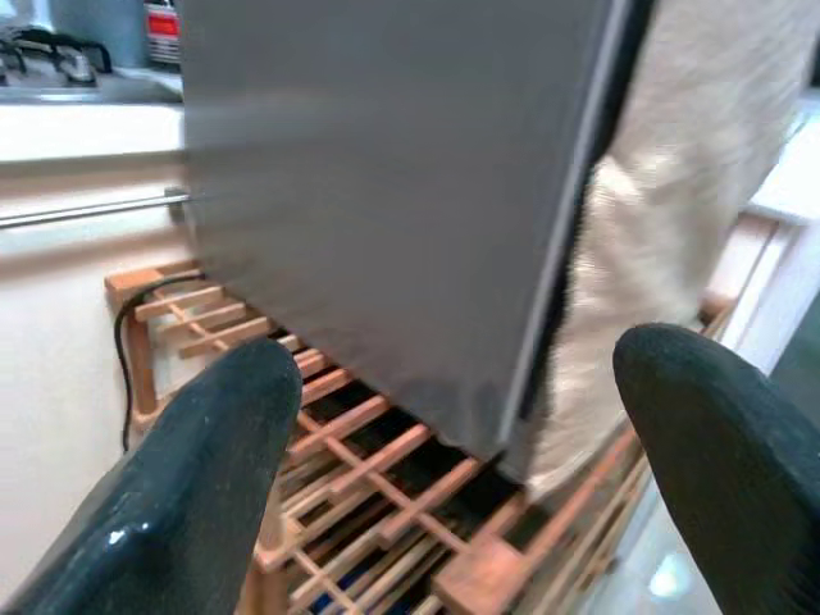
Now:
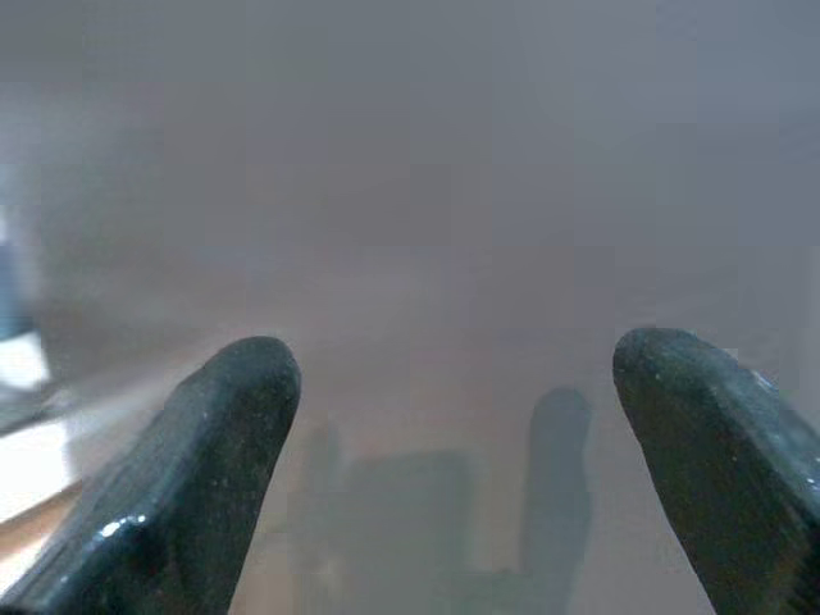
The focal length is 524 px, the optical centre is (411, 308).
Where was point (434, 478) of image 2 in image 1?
[415, 100]
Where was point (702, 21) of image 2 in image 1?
out of view
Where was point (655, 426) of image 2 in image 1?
on the gripper
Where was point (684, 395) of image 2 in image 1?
on the gripper
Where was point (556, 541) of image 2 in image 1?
[470, 136]
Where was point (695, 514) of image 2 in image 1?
on the gripper
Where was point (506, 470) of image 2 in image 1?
[455, 89]
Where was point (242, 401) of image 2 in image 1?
on the gripper
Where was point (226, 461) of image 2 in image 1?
on the gripper
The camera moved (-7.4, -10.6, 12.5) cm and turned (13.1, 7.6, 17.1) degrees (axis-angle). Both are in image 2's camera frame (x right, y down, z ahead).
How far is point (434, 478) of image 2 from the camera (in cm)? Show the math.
Same point in image 1: (415, 100)
Lens distortion: small
Without the rotation = (415, 100) rotated by (-13.1, -7.6, -17.1) degrees = (306, 243)
Parallax in y = 243 - 478 = -235 px
Pixels from centre = 243 - 308 = -65 px
Depth = (focal length * move down - pixels from centre * move ahead) / parallax = (524 * (-10.6) - (-65) * 12.5) / (-235) = (-5554.4 - (-812.5)) / (-235) = -4741.9 / (-235) = 20.2 cm
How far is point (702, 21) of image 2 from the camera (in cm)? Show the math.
Same point in image 1: out of view, so can't triangulate
Depth ≈ 11.9 cm
